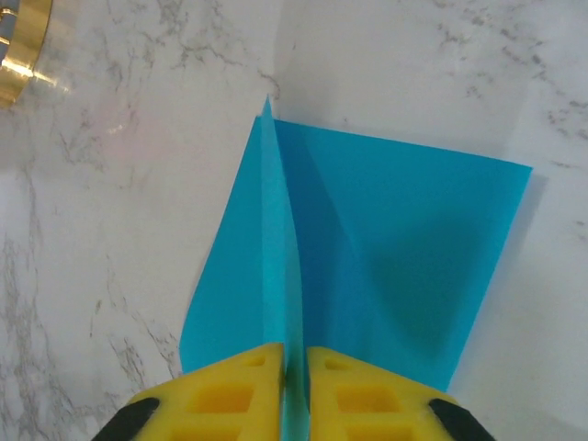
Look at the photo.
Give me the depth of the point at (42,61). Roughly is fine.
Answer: About 302 millimetres.
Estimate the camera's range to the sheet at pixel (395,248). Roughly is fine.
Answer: About 97 millimetres.
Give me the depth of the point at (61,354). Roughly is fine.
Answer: About 213 millimetres.
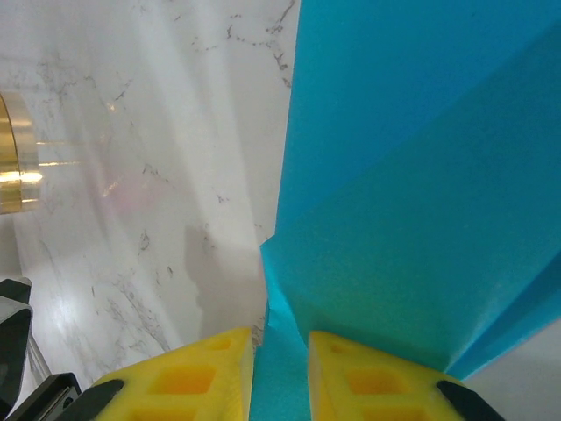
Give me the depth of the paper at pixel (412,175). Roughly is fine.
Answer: About 64 millimetres.
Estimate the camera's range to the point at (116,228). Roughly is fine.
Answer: About 196 millimetres.
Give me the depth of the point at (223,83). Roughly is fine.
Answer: About 107 millimetres.
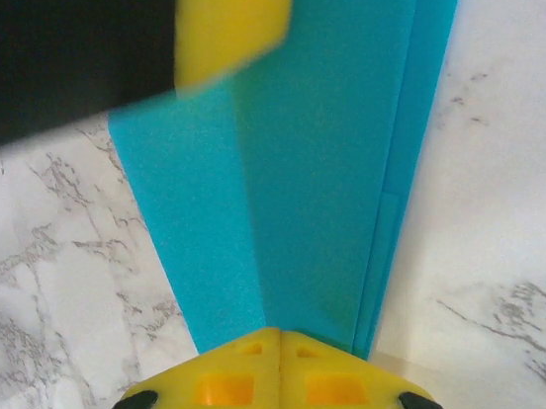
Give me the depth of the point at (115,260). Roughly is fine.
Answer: About 128 millimetres.
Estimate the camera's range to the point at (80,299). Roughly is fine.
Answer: About 139 millimetres.
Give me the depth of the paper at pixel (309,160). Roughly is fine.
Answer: About 89 millimetres.
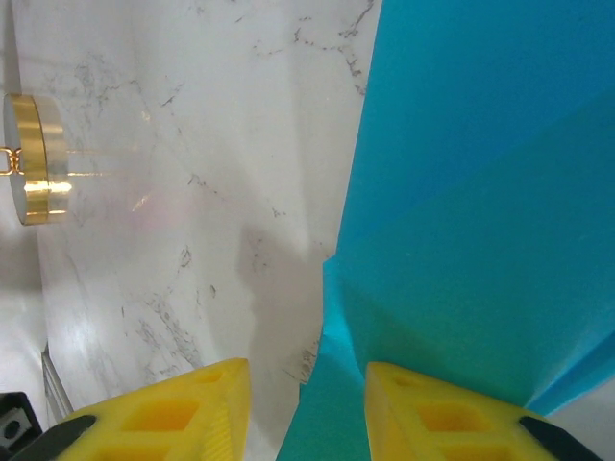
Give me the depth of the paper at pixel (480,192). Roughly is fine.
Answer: About 66 millimetres.
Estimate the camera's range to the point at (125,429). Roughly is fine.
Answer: About 61 millimetres.
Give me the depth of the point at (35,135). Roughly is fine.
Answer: About 401 millimetres.
